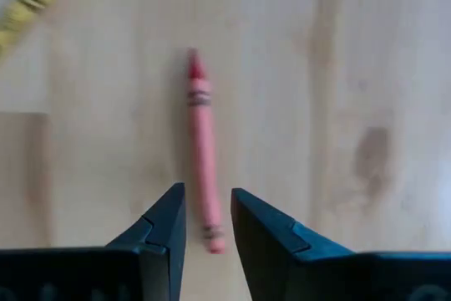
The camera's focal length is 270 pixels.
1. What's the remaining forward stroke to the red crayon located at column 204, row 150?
0.9 in
